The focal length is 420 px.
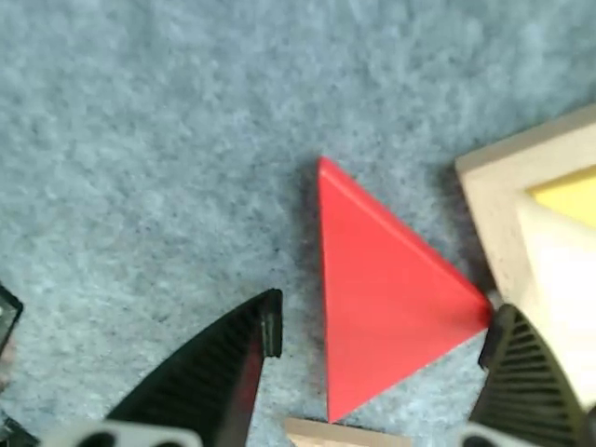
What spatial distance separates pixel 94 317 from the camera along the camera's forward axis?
0.421 ft

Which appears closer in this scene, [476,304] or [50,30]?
[50,30]

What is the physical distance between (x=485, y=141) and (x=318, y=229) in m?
0.04

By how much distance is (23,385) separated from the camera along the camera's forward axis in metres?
0.15

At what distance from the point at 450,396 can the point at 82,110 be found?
0.14 m

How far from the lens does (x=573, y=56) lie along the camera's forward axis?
0.08 meters

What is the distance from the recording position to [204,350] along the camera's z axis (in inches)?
3.71

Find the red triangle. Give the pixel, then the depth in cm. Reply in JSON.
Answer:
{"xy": [372, 290], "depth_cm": 10.6}

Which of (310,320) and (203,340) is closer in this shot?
(203,340)

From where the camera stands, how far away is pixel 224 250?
0.370ft

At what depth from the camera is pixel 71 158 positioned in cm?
9.9

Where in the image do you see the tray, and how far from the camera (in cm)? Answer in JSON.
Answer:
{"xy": [493, 209], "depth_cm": 9.4}

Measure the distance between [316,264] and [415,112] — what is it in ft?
0.16

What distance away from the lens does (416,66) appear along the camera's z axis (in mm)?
86

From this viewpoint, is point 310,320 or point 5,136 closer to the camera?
point 5,136

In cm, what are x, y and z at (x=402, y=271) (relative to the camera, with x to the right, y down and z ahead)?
(2.3, 1.2, 10.4)

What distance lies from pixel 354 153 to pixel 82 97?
0.06 meters

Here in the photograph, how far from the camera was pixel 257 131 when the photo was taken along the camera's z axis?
0.309 ft

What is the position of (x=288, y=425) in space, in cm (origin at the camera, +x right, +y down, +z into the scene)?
(-0.8, 7.2, 15.2)
